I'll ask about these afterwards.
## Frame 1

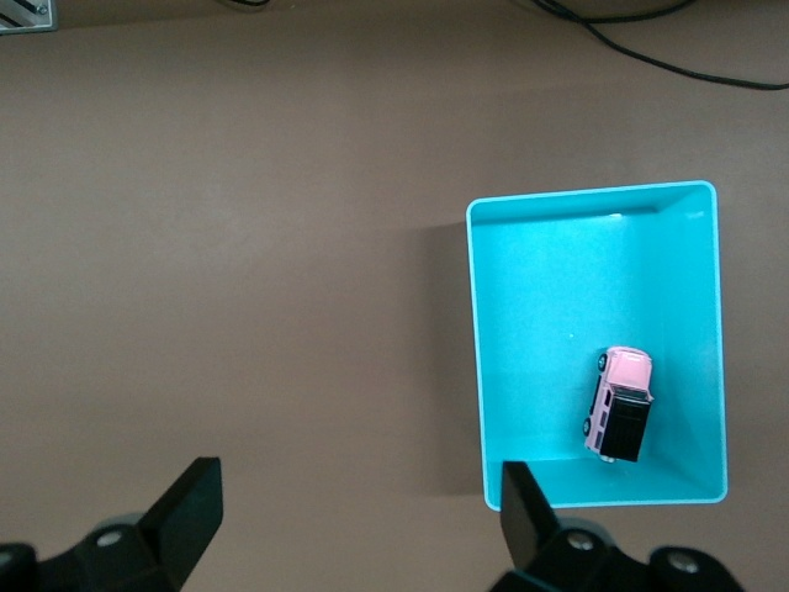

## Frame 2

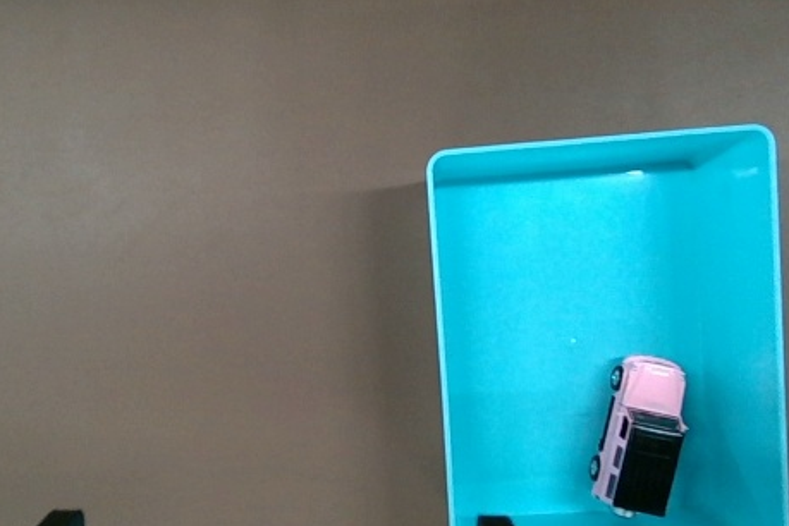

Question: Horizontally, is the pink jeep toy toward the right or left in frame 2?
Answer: right

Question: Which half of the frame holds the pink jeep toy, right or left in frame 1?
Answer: right

